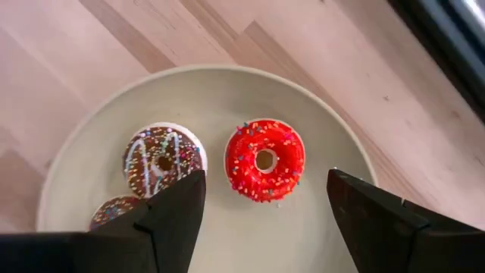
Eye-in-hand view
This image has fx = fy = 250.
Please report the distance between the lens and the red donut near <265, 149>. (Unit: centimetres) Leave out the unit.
13.7
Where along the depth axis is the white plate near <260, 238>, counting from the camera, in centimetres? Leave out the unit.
15.8
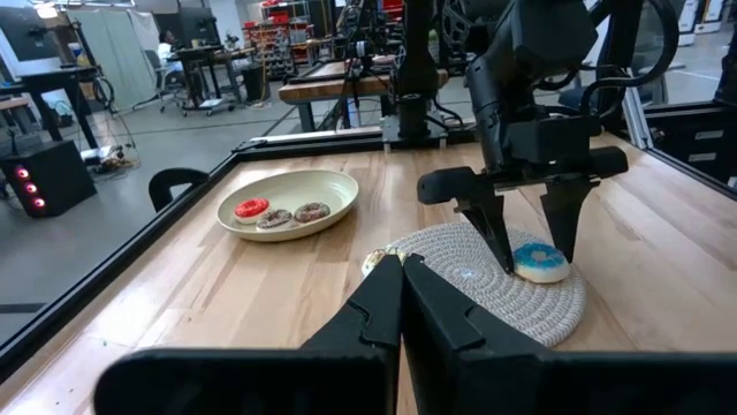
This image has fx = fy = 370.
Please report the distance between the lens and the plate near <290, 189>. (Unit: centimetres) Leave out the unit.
61.1
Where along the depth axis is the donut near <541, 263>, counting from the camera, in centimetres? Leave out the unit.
34.7
